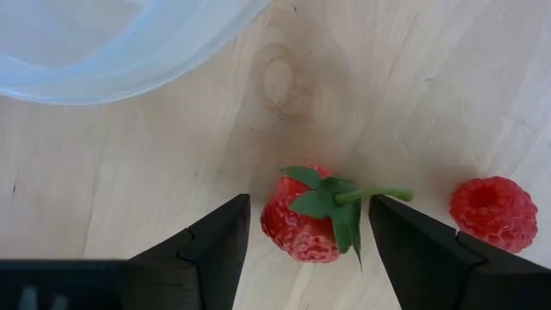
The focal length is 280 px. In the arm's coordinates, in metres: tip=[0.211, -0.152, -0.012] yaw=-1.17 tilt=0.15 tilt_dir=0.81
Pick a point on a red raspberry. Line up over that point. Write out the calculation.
Red raspberry: at (493, 213)
Going straight down, the gripper lands at: (303, 206)
Error right in the picture ≈ 0.061 m
Error up in the picture ≈ 0.005 m, ignoring height (the point only appears below the landing spot because of the viewpoint)
Picture right, in the arm's axes = (cos(yaw), sin(yaw)) = (cos(-1.17), sin(-1.17)) = (0.390, -0.921)
Picture up, in the arm's axes = (-sin(yaw), cos(yaw)) = (0.921, 0.390)
Move = error right * picture right + error up * picture up = 0.061 * (0.390, -0.921) + 0.005 * (0.921, 0.390) = (0.028, -0.054) m
New position = tip + move = (0.211, -0.152) + (0.028, -0.054) = (0.239, -0.206) m
Length of the move = sqrt(0.028^2 + (-0.054)^2) = 0.061 m
Lined up to begin with (within 0.02 m)? 0.061 >= 0.02, so no
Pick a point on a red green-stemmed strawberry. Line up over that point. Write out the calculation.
Red green-stemmed strawberry: at (303, 218)
Going straight down, the gripper lands at: (303, 206)
Error right in the picture ≈ -0.001 m
Error up in the picture ≈ 0.004 m
Picture right, in the arm's axes = (cos(yaw), sin(yaw)) = (cos(-1.17), sin(-1.17)) = (0.390, -0.921)
Picture up, in the arm's axes = (-sin(yaw), cos(yaw)) = (0.921, 0.390)
Move = error right * picture right + error up * picture up = -0.001 * (0.390, -0.921) + 0.004 * (0.921, 0.390) = (0.003, 0.002) m
New position = tip + move = (0.211, -0.152) + (0.003, 0.002) = (0.214, -0.150) m
Length of the move = sqrt(0.003^2 + 0.002^2) = 0.004 m
Lined up to begin with (within 0.02 m)? 0.004 < 0.02, so yes
